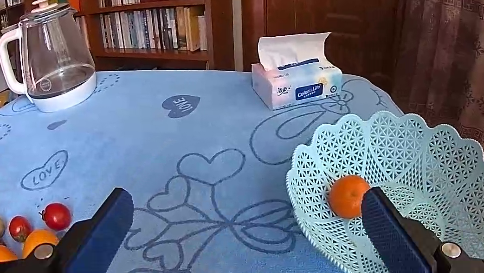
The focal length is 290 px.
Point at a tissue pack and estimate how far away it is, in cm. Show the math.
Location: (293, 73)
Endpoints: (293, 35), (299, 103)
Size in pixels = √((299 - 293)² + (103 - 35)²) = 68 px
Actual size ≈ 10.8 cm
Distance = focal length × actual size / size in pixels = 290 × 10.8 / 68 = 46.1 cm
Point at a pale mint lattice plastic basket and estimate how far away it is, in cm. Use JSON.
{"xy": [437, 178], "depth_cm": 25.3}
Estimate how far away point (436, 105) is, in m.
0.810
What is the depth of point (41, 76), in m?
0.430
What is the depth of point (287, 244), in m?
0.224
